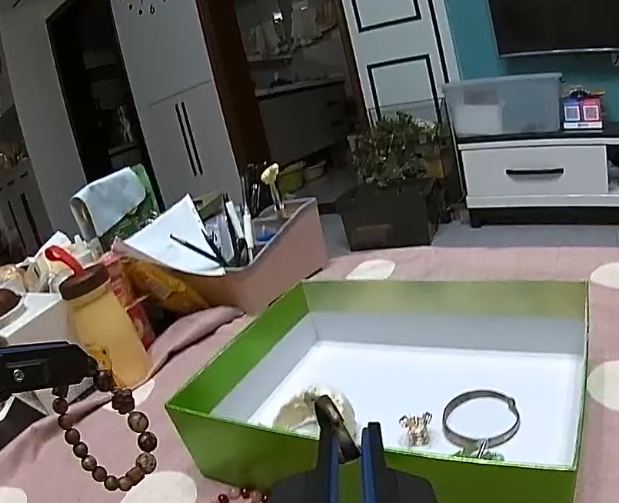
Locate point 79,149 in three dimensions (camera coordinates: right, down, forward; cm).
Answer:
(-193.4, -90.4, 360.2)

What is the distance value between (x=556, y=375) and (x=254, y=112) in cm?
282.3

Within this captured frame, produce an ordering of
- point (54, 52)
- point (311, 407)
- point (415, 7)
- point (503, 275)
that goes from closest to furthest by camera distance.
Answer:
1. point (311, 407)
2. point (503, 275)
3. point (415, 7)
4. point (54, 52)

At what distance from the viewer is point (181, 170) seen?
311.9 cm

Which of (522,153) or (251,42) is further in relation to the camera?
(251,42)

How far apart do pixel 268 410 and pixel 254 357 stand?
0.160 ft

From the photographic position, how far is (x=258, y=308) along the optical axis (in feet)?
1.988

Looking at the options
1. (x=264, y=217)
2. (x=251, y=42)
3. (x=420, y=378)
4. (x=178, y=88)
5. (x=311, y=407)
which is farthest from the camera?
(x=251, y=42)

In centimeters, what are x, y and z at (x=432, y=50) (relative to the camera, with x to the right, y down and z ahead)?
(54.2, -94.7, 200.5)

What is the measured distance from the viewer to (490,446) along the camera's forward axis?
0.946 ft

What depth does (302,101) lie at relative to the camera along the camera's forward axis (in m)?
3.643

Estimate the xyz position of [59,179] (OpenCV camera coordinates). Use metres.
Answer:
(-2.024, -0.636, 3.437)

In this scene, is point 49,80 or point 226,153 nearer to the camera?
point 226,153

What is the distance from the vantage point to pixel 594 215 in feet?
5.418

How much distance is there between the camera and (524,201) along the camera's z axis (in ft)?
5.794

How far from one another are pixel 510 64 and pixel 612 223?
828 millimetres

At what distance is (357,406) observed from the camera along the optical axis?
37.5 cm

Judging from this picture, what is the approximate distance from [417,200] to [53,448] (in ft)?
5.354

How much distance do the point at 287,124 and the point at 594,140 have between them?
235.9cm

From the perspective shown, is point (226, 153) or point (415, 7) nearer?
point (415, 7)

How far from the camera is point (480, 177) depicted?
1826mm

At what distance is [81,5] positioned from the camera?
320.1cm

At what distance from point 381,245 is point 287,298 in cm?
156.0
